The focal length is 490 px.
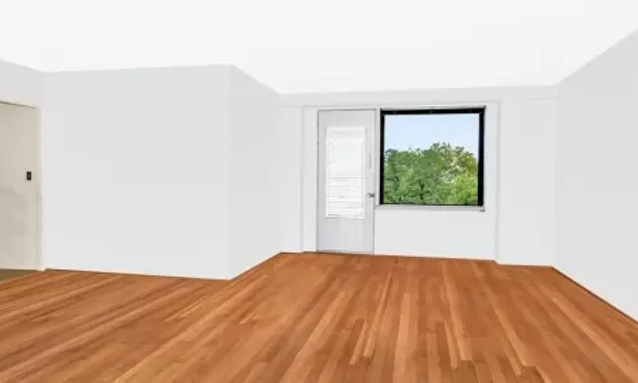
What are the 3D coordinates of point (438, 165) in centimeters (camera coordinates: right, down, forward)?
(201, -45, 827)

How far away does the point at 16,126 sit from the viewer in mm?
6315

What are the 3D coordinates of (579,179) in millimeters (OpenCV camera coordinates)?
(3189, -152, 6103)

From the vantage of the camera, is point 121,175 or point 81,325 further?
point 121,175

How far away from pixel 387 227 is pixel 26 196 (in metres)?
5.43

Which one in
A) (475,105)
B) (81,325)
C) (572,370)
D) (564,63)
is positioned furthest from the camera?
(475,105)

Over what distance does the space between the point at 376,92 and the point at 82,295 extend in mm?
5001

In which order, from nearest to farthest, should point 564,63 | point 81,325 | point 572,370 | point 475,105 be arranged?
point 572,370
point 81,325
point 564,63
point 475,105

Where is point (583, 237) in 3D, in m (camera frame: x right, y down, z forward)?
(3.16, 0.55, 5.96)

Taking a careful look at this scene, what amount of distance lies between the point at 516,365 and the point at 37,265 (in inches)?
232

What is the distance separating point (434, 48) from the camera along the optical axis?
5124 millimetres

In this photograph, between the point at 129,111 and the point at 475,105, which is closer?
the point at 129,111

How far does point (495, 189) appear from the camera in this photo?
767 centimetres

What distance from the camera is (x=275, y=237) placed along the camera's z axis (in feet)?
26.3

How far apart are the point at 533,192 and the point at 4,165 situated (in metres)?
7.47

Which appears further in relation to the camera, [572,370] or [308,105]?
[308,105]

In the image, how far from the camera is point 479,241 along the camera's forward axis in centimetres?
790

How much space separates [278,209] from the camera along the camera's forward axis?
821cm

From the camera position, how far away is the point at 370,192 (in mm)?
8229

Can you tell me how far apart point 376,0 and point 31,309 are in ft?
13.4

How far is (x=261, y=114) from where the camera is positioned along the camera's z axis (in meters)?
7.18

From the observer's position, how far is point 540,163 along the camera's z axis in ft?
23.9

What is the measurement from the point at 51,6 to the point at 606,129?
5.46 m
